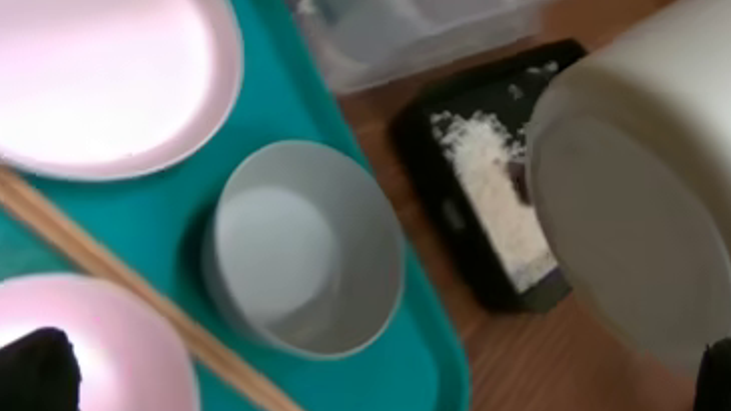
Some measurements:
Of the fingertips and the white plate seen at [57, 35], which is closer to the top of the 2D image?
the white plate seen at [57, 35]
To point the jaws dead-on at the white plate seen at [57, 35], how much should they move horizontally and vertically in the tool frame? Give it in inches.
7.2 inches to the left and 1.4 inches down
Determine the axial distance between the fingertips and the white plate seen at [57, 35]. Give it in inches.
10.7 inches
